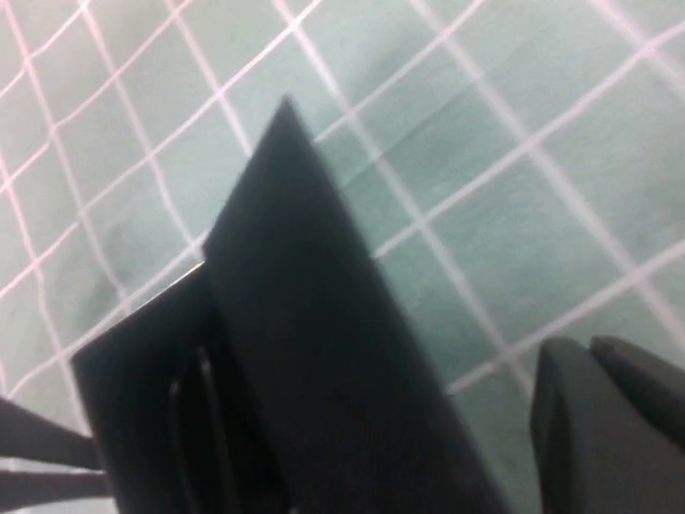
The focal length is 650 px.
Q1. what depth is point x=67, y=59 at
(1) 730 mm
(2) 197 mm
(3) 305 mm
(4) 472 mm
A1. 3

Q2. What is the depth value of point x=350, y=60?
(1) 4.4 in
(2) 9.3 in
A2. 2

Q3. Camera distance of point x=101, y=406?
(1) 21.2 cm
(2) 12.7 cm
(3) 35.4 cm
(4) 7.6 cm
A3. 1

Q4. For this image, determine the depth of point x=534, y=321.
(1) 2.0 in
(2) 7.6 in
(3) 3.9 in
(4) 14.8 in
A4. 2

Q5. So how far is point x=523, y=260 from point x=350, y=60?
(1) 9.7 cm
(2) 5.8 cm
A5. 1

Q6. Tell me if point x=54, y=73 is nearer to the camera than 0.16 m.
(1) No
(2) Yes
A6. 1

